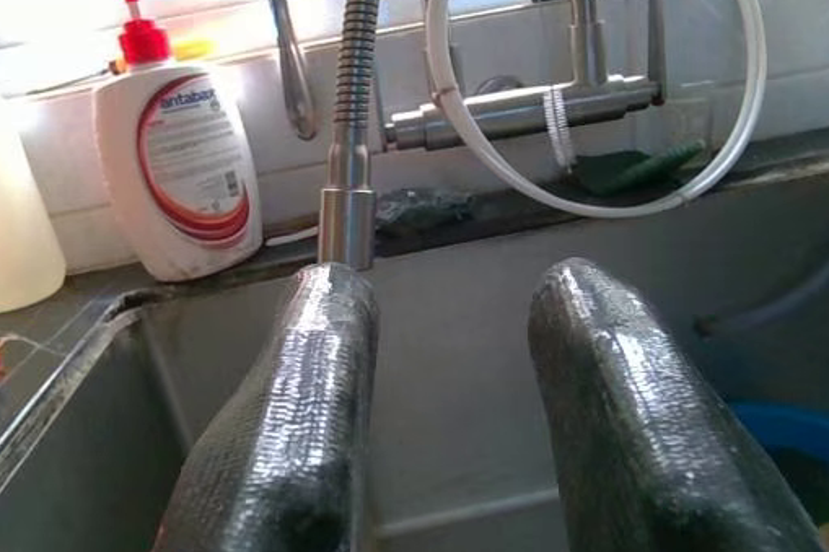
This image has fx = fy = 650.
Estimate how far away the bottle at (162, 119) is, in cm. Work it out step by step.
True size ≈ 8.5 cm
Edge pixels: (97, 137), (231, 102)
Size in pixels = √((231 - 97)² + (137 - 102)²) = 138 px
Depth = focal length · true size / size in pixels = 650 · 8.5 / 138 = 40.0 cm
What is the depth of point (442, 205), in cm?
43.3
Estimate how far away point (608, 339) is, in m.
0.074
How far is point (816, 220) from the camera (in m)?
0.455
